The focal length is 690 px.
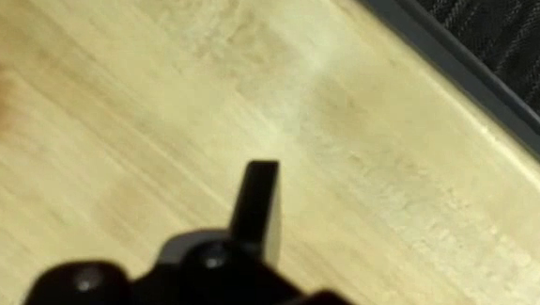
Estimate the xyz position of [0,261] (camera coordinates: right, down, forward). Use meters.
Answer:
(-0.107, 0.043, 0.294)

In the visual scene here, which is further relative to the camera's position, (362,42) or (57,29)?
(57,29)

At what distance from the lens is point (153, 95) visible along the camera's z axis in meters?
0.263

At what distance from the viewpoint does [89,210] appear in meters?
0.280

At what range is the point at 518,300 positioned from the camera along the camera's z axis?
9.71 inches

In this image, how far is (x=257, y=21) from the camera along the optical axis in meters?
0.248

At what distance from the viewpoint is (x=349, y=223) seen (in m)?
0.256

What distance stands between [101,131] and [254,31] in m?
0.071

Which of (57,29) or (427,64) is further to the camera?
(57,29)

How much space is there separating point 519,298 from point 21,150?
19.8 cm

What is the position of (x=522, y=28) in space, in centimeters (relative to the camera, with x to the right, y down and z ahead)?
(43.3, -21.1, 113.3)

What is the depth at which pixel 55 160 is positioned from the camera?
0.913ft

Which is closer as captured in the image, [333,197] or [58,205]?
[333,197]

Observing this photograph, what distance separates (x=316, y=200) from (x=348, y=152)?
0.073ft

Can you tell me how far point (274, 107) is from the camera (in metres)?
0.254

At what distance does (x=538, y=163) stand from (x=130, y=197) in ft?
0.506

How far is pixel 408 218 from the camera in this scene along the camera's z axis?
9.85 inches

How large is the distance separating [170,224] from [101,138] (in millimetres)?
42

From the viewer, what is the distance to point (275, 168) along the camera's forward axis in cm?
15.3

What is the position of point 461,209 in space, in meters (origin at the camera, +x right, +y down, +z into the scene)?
(0.069, 0.021, 0.245)

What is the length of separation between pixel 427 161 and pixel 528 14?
99.0 cm
